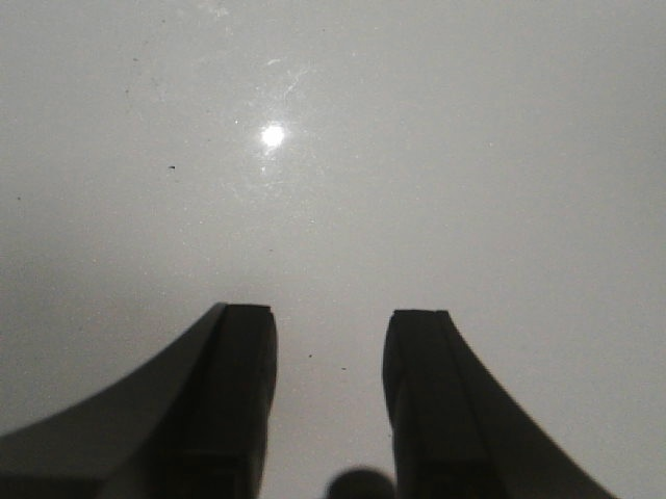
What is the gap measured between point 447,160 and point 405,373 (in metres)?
0.190

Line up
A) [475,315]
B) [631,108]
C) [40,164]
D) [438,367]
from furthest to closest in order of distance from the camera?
[631,108] → [40,164] → [475,315] → [438,367]

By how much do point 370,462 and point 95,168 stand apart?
19.1 cm

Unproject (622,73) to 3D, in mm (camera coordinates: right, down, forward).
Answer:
(162, -86, 288)

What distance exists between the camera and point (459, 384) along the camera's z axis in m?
0.088

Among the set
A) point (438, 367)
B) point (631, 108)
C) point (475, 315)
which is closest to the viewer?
point (438, 367)

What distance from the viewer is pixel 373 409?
22.1cm

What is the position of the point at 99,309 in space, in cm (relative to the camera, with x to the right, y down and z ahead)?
(-10.6, 3.8, 23.3)

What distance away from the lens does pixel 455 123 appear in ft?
0.897

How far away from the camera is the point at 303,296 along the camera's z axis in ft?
0.779

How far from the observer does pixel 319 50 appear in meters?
0.288

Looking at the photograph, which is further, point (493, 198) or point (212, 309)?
point (493, 198)

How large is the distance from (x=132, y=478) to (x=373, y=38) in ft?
0.890

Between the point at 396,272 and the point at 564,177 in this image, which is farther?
the point at 564,177

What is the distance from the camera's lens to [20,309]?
23.2 cm

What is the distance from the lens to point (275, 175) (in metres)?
0.259

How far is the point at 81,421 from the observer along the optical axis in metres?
0.071

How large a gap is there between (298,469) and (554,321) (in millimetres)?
131

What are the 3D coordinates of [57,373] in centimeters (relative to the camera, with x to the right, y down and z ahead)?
(-11.9, 6.4, 22.3)

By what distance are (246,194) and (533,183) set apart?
14.6cm

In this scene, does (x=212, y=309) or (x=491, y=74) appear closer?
(x=212, y=309)

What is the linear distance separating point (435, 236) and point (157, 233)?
0.442ft

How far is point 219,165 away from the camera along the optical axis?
0.261 meters
